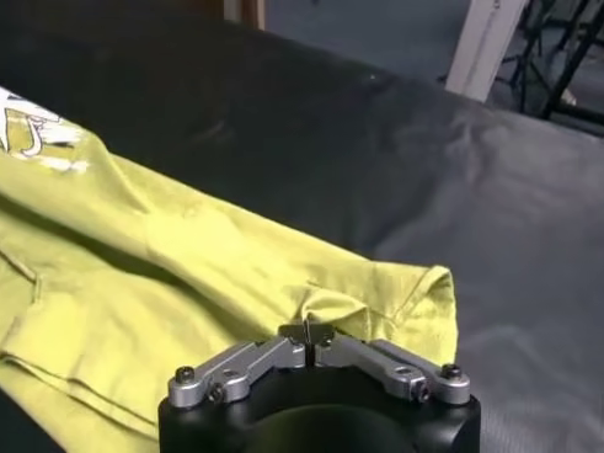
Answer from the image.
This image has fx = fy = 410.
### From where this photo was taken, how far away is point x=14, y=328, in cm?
24.2 centimetres

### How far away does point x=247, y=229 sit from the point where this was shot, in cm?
32.0 centimetres

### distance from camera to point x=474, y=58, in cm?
106.3 centimetres

